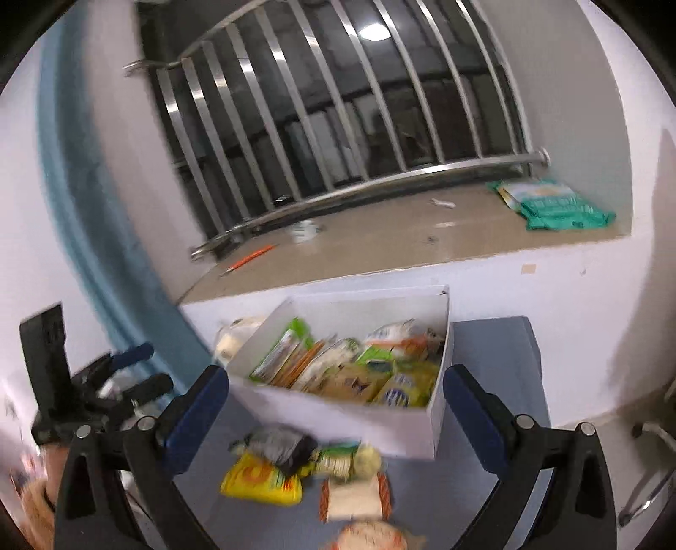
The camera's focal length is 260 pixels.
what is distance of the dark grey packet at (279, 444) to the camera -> 27.6 cm
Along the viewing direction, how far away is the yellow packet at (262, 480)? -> 26.1 cm
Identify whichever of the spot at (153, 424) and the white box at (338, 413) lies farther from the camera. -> The white box at (338, 413)
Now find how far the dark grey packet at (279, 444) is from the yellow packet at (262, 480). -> 6.2 cm
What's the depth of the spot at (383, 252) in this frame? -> 51.2 cm
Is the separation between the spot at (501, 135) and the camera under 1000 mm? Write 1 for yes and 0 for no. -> 1
